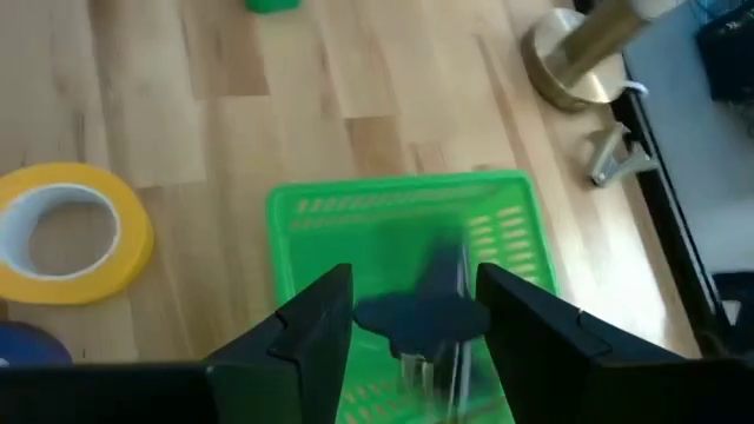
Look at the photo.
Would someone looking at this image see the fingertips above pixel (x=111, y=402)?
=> Yes.
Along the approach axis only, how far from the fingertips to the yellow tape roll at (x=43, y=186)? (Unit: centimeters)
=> 6.1 centimeters forward.
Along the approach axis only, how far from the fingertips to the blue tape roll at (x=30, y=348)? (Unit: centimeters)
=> 2.8 centimeters forward.
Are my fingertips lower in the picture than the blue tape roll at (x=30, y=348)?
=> No.
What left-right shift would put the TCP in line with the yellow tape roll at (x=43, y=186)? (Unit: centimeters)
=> Just about 15.8 centimeters left.
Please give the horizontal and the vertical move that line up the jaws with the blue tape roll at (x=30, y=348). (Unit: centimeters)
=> Adjust 15.4 centimeters left and 4.9 centimeters down.
